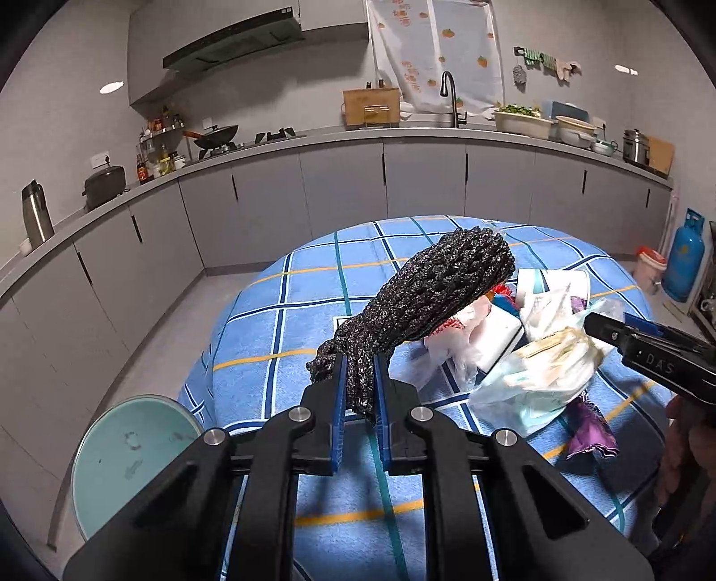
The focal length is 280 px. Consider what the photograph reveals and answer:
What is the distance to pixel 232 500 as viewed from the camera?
2.11 inches

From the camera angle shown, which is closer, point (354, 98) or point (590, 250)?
point (590, 250)

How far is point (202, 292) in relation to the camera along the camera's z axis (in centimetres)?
158.2

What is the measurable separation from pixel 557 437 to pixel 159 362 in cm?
148.5

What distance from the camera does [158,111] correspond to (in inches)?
57.11

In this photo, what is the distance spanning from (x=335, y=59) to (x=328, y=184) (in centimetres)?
101.3

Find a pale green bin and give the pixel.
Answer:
(130, 456)

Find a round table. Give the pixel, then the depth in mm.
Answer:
[287, 313], 313 mm

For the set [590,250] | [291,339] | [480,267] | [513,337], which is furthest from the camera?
[590,250]

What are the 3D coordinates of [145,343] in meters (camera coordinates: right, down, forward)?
(-1.138, 0.263, 1.139)

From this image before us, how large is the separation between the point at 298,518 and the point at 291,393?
109mm

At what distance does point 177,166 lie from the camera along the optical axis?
55.09 inches

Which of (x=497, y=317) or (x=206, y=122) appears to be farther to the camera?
(x=206, y=122)

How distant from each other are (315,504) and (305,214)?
147.0 cm

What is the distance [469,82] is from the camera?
142.4 centimetres

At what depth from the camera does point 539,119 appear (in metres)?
1.09

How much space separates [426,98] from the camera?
1497 millimetres

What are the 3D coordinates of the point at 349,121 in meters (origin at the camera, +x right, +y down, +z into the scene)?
(-0.057, -1.125, 1.551)

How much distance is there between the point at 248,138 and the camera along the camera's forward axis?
1686 mm
